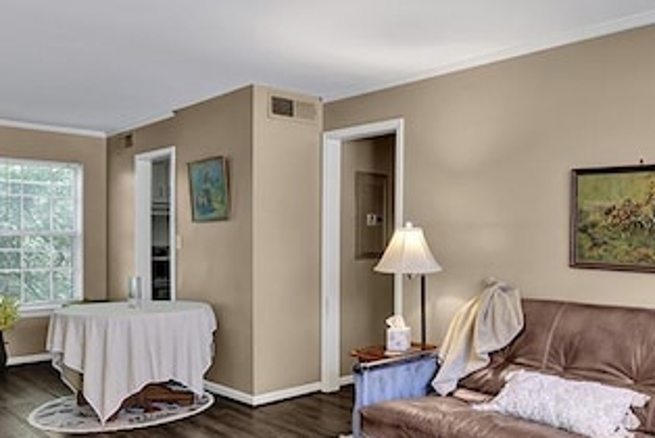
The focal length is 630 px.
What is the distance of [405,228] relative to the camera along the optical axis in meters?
4.00

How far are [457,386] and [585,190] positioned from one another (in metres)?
1.32

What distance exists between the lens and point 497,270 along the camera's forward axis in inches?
151

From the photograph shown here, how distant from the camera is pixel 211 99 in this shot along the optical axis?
5.51 m

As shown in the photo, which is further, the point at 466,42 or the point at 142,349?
the point at 142,349

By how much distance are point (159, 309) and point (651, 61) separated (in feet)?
12.6

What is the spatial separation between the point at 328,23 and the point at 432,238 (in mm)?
1597

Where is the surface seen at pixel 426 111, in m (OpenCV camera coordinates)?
(0.71, -0.75, 4.37)

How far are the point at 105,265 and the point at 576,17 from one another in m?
5.87

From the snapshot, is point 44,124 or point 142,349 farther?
point 44,124

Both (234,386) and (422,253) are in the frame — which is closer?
(422,253)

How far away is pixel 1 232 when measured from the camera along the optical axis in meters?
7.01

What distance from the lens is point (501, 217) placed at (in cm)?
382

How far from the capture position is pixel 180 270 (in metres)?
6.00

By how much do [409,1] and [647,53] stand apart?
4.14ft

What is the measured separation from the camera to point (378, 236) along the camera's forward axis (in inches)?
223

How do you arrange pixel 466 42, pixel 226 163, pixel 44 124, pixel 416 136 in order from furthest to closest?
pixel 44 124 → pixel 226 163 → pixel 416 136 → pixel 466 42

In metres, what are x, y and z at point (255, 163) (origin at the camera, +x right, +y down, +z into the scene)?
(-0.49, -0.40, 4.91)

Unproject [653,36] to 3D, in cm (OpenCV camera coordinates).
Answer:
(169, -95, 304)

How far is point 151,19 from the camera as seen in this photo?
366 cm

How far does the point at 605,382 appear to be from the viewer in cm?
286

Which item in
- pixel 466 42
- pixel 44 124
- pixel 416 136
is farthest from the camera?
pixel 44 124

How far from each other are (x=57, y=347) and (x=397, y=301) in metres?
2.37
